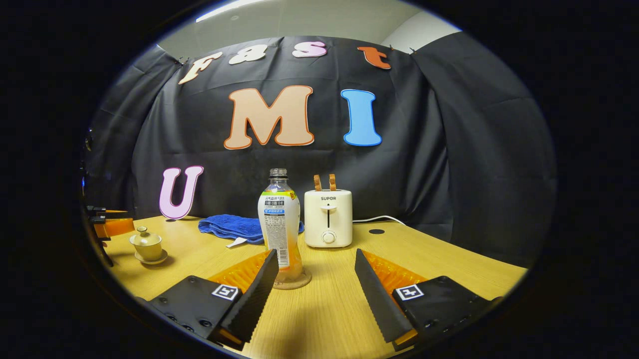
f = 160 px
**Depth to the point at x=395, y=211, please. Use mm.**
approx. 638 mm

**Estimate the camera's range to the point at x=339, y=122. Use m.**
approx. 0.608 m

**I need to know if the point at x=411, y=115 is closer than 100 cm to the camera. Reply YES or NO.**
YES

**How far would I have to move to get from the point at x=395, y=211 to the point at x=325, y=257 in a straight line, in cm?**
approx. 43.8 cm

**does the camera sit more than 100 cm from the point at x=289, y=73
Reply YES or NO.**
NO

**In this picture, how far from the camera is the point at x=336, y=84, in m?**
approx. 0.592 m

